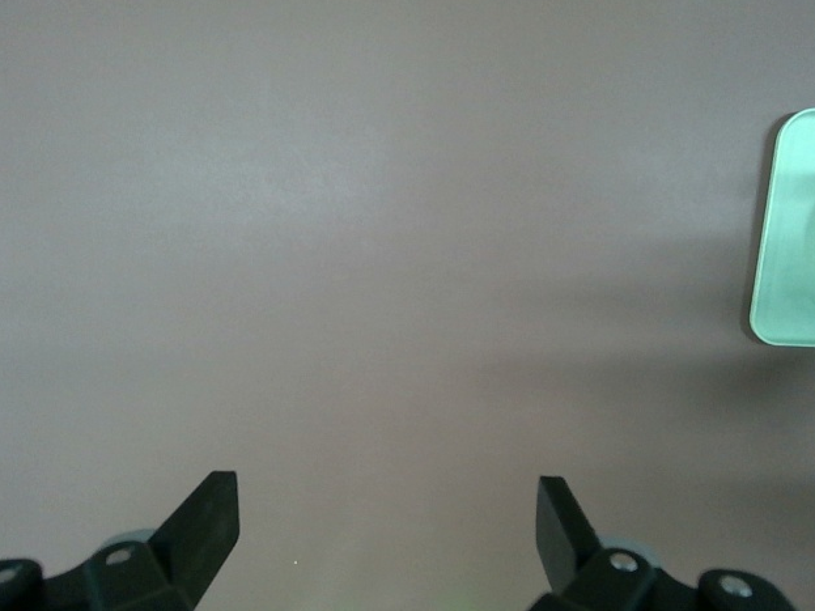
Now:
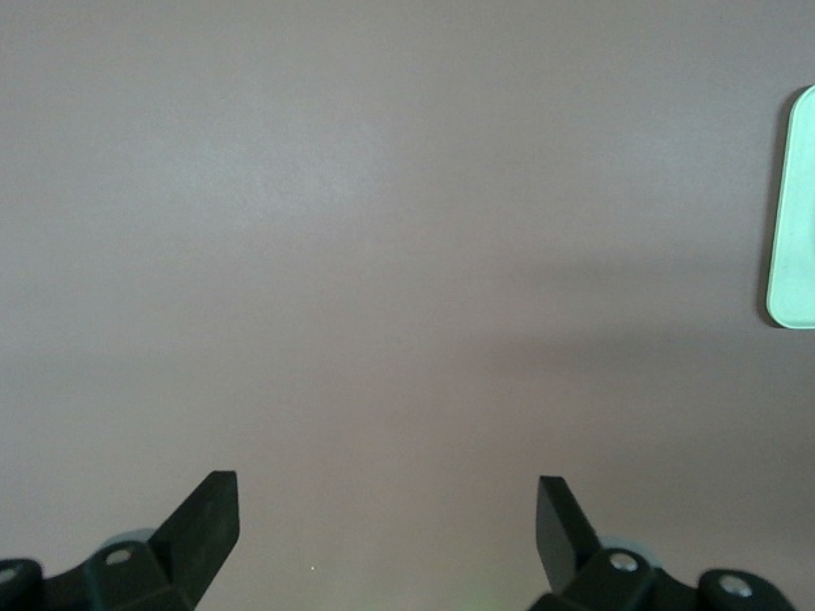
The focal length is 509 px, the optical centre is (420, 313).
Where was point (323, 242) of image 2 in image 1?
[323, 239]
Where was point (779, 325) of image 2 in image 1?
[762, 341]
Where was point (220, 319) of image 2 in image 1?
[218, 310]
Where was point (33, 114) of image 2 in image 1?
[49, 102]
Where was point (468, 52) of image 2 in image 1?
[472, 64]
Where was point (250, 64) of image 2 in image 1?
[262, 65]
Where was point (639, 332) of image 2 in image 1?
[625, 342]
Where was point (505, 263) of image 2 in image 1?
[498, 268]
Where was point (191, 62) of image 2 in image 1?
[205, 60]
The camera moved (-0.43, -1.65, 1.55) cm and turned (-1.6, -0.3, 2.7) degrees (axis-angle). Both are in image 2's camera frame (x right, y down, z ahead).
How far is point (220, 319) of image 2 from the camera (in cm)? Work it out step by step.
In image 1: (218, 310)
Lens distortion: small
With the camera's turn undone = (218, 310) rotated by (1.6, 0.3, -2.7) degrees = (221, 305)
Parallax in y = 305 - 319 = -14 px
Pixels from centre = 305 - 313 = -8 px
Depth = (focal length × move down - pixels from centre × move ahead) / parallax = (509 × (-1.65) - (-8) × 1.55) / (-14) = (-839.85 - (-12.4)) / (-14) = -827.45 / (-14) = 59.1 cm
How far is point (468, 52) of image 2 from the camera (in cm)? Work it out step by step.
In image 1: (472, 64)
Lens distortion: small
With the camera's turn undone = (472, 64) rotated by (1.6, 0.3, -2.7) degrees = (463, 44)
Parallax in y = 44 - 52 = -8 px, too small to triangulate
Depth by eye ≈ 54.2 cm
